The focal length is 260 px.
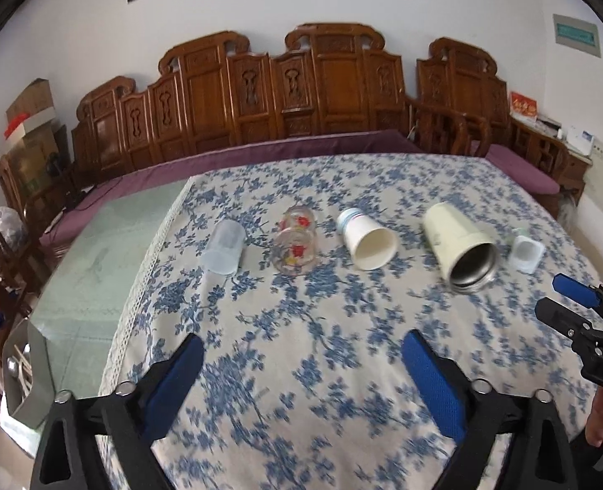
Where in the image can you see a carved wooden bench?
(304, 105)

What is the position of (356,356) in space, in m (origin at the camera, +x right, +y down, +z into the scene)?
(0.063, 0.126, 0.265)

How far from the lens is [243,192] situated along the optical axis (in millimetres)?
581

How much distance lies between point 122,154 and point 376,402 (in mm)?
1715

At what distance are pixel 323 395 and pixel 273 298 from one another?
151 mm

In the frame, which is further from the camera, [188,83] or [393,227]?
[188,83]

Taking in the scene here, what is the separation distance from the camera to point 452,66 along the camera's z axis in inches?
40.46

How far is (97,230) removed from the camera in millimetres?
571

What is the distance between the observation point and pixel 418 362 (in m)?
0.096

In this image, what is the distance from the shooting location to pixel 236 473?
0.558 ft

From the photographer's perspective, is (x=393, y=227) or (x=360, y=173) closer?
(x=393, y=227)

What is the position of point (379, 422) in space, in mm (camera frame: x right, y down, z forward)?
(79, 178, 203)

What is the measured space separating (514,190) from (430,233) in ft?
1.576

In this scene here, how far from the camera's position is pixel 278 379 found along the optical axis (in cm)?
25.3

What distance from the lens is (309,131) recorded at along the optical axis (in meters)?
1.247

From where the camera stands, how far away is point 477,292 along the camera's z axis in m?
0.310

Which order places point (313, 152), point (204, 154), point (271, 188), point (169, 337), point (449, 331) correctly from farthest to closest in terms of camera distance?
point (204, 154)
point (313, 152)
point (271, 188)
point (169, 337)
point (449, 331)

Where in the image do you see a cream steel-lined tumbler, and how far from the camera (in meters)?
(459, 247), 0.279 meters

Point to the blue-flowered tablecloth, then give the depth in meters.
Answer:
(304, 355), 0.274 meters

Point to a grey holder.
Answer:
(13, 383)

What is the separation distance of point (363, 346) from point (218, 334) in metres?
0.182

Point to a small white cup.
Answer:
(526,253)

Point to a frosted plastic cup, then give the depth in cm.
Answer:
(224, 249), 36.7 cm
